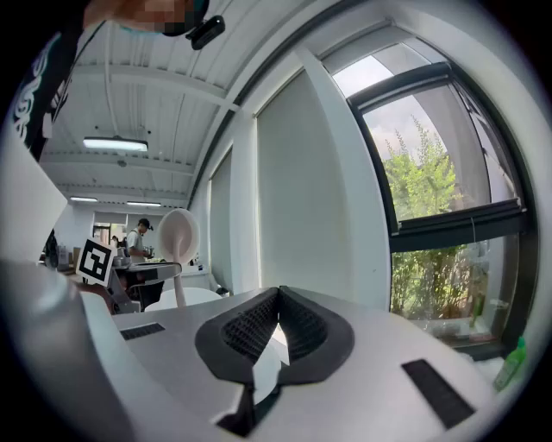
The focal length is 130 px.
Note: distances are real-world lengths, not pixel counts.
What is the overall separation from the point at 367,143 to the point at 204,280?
7.913 ft

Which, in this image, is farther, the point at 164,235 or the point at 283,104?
the point at 283,104

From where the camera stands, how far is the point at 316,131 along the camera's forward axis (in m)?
0.732

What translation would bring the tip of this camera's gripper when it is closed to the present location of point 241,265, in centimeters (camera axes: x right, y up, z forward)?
(-28.7, -31.8, 94.4)

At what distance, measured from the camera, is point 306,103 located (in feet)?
2.604

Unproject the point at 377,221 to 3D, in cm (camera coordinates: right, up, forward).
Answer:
(28.7, 0.0, 32.0)

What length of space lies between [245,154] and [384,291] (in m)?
1.459

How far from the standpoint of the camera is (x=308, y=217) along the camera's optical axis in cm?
76.8

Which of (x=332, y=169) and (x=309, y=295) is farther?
(x=332, y=169)

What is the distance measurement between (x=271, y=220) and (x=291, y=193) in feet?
0.926

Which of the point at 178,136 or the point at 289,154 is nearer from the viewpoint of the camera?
the point at 289,154

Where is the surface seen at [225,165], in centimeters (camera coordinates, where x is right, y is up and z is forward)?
(-92.4, 101.4, 216.3)

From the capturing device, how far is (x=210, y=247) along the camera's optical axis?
265.9cm

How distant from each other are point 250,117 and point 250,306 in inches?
73.59

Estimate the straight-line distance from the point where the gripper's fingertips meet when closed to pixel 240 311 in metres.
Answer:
0.045

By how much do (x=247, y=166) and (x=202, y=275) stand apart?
170.6cm

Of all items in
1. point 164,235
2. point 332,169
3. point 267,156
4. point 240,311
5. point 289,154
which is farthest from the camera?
point 267,156

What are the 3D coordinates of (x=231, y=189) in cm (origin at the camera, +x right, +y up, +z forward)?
(-46.6, 33.0, 128.6)

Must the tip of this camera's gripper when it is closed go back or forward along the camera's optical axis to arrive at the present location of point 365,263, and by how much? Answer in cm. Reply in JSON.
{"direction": "forward", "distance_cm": 22.9}

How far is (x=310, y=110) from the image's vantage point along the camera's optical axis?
764 millimetres

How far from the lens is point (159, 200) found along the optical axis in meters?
3.864

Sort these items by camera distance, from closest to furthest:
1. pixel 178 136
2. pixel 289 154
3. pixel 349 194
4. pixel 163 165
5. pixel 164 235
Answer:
pixel 164 235, pixel 349 194, pixel 289 154, pixel 178 136, pixel 163 165

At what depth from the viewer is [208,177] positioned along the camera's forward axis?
2733 mm

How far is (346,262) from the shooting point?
0.580 meters

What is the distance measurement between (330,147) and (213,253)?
2.643 meters

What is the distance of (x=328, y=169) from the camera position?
0.673 m

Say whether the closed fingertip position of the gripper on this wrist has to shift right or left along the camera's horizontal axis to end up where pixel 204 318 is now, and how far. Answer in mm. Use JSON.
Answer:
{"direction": "left", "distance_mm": 30}
